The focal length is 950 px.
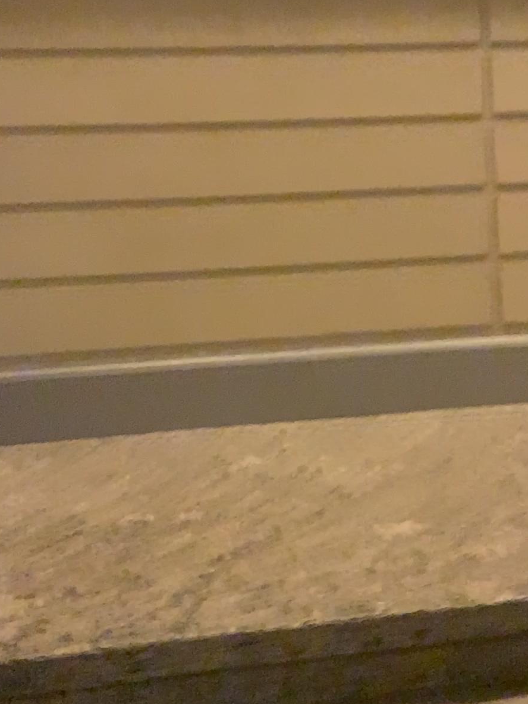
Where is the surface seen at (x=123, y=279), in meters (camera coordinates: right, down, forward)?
(-0.57, -0.30, 3.86)

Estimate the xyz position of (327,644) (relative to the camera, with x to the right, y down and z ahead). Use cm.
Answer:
(11, 48, 159)

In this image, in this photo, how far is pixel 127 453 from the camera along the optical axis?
3.23 meters

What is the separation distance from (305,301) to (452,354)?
662 millimetres

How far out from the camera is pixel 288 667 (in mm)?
1590

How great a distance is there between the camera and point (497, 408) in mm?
3584

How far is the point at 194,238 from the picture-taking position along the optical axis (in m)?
3.89

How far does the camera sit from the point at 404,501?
227cm

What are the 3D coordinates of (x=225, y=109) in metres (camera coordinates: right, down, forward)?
(-0.16, -0.99, 3.87)

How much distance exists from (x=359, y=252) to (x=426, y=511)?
197cm

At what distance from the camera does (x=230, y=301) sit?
3.92m

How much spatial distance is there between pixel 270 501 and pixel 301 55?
2195 millimetres

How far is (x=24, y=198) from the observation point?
379 centimetres

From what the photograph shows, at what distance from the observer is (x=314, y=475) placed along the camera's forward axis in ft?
8.73

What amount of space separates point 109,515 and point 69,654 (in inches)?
32.1

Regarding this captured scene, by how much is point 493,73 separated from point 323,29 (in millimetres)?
752

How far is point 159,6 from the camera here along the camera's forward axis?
12.5 ft

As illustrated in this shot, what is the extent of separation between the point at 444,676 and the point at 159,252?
2.55 meters
